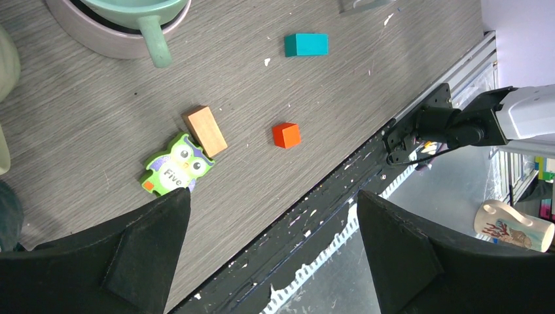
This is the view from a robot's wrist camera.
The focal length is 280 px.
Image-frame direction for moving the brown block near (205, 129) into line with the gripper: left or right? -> right
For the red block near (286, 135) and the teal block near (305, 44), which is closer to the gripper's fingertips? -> red block
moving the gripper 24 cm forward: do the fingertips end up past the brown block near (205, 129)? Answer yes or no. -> Yes
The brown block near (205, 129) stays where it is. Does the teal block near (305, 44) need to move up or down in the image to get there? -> down
